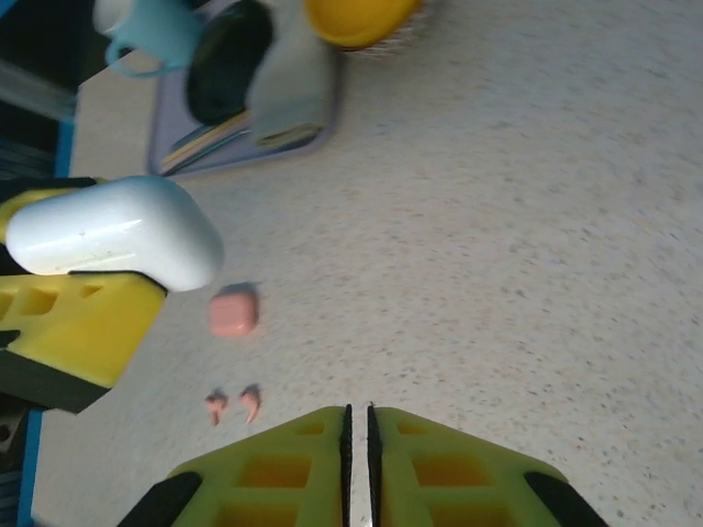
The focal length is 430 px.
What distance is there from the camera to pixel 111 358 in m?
0.134

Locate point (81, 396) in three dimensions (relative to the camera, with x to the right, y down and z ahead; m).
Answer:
(-0.090, 0.043, 0.142)

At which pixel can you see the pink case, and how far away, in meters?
(232, 312), 0.429 meters

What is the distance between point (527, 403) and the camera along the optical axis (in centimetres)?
28.9

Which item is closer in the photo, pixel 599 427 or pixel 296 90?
pixel 599 427

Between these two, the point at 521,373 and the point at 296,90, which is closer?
the point at 521,373

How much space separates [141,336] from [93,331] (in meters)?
0.015

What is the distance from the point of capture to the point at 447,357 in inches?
12.74

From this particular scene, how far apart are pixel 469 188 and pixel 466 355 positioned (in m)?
0.128

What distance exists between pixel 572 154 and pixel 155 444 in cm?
51.7

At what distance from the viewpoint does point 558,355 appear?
28.3 centimetres

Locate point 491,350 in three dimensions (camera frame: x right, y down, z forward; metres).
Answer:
(0.099, 0.059, 0.307)

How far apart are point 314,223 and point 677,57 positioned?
0.971 ft

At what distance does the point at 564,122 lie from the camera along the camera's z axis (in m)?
0.302

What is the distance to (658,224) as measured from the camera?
263mm

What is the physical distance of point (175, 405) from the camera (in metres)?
0.487

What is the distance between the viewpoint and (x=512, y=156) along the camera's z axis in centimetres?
31.9
